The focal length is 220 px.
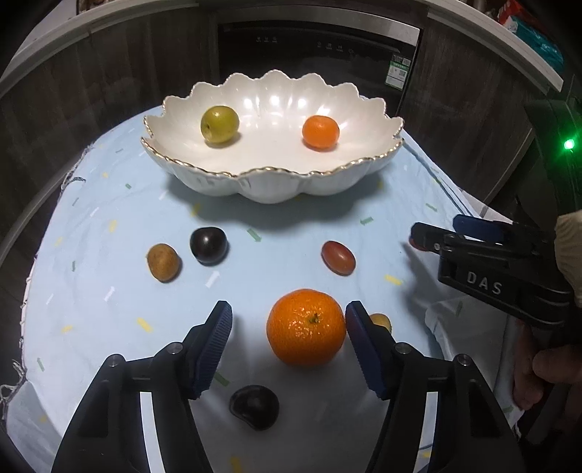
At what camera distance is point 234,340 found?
0.133m

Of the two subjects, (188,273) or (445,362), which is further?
(188,273)

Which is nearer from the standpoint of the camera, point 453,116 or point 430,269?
point 430,269

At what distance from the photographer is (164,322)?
0.134 meters

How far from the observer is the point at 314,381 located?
0.120m

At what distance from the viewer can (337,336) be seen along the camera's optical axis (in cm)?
10.9

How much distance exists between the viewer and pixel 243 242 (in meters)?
0.176

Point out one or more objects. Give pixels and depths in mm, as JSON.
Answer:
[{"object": "big orange", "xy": [306, 326], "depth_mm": 107}, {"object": "white scalloped bowl", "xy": [269, 181], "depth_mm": 132}, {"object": "green fruit", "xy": [220, 123], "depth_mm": 216}, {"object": "brown fruit", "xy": [163, 262], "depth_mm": 142}, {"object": "dark fruit", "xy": [254, 406], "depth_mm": 95}, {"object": "small orange", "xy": [320, 132], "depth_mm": 225}]

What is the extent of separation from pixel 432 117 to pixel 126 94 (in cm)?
78.9

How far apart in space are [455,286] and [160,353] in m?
0.138

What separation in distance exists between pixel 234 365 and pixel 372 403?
9.3 cm

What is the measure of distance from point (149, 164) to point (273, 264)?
216 millimetres

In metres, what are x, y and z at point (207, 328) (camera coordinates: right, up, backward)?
(-0.035, -0.036, -0.090)

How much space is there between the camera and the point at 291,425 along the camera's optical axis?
0.337ft

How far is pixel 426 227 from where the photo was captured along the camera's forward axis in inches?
5.63

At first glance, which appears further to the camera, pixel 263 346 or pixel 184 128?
pixel 184 128

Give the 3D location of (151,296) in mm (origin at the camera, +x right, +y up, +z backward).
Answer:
(-103, -37, -144)

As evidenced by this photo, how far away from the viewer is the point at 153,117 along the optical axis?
182 mm
